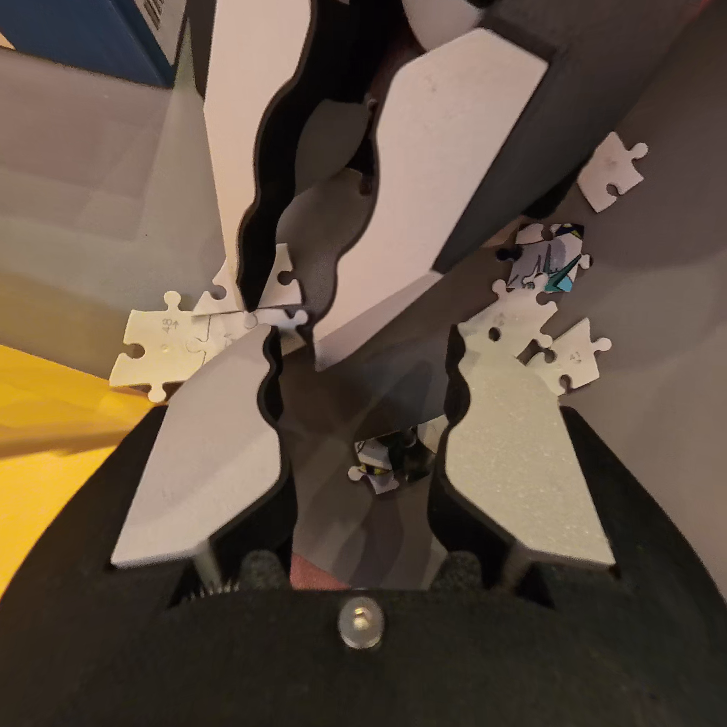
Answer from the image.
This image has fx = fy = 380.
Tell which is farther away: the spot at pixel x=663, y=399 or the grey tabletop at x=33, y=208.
The spot at pixel x=663, y=399
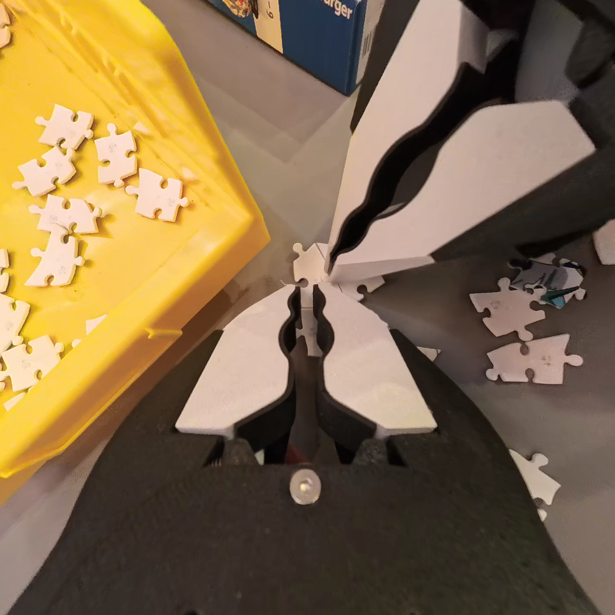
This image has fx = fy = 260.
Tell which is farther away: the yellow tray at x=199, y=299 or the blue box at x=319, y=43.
The blue box
